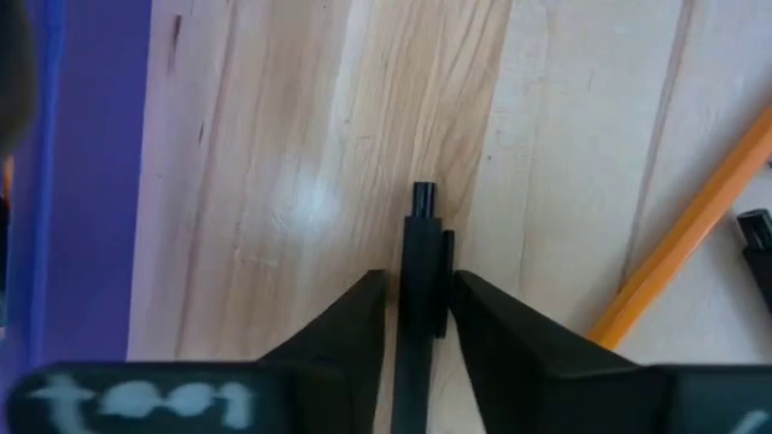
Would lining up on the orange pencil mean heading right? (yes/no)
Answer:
Yes
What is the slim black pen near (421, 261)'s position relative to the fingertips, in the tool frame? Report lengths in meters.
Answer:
Left 0.003 meters, then up 0.016 meters, then back 0.016 meters
